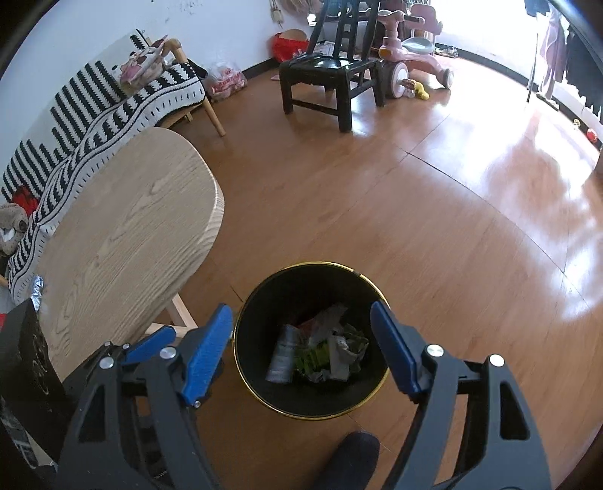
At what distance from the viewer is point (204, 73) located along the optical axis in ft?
2.730

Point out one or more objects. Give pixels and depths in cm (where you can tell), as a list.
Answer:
- light wooden oval table (124,234): 23.4 cm
- striped sofa (102,109)

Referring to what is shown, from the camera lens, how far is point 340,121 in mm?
888

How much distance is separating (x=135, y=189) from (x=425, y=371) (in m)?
0.395

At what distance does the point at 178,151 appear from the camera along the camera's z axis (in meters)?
0.297

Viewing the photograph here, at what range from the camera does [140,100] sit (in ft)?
2.173

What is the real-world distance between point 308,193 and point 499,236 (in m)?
0.688

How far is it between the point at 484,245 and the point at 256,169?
35.37 inches

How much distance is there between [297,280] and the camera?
0.408 m

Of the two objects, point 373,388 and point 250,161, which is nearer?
point 373,388

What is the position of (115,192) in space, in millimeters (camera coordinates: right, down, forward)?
(-333, -98, 303)

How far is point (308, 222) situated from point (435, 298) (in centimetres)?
44.3

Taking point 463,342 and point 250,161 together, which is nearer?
point 463,342

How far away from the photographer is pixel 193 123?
53.42 inches

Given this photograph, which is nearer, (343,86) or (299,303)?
(299,303)

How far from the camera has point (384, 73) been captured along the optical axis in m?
0.856

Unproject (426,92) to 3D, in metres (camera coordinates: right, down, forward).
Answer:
(0.763, -0.947, 1.029)

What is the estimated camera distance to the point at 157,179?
27.3cm
